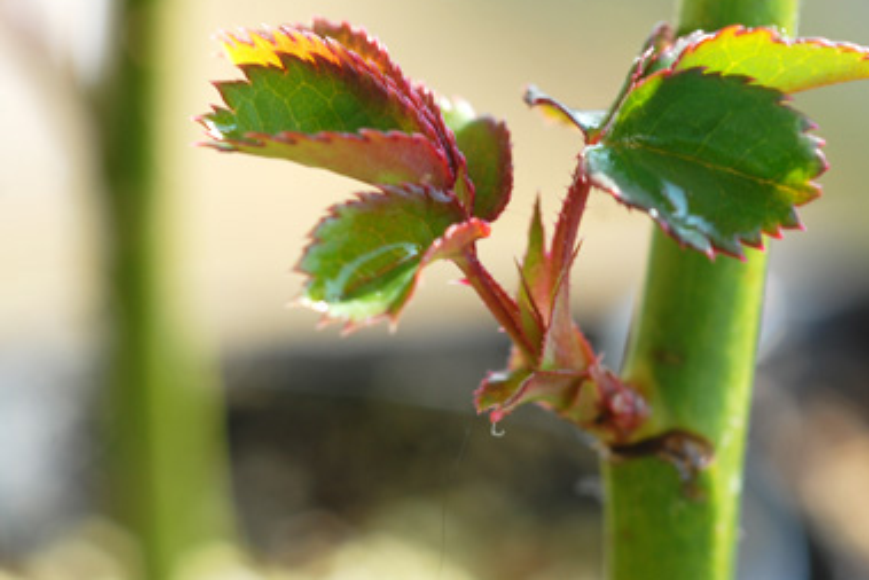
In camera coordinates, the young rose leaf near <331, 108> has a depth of 5in.
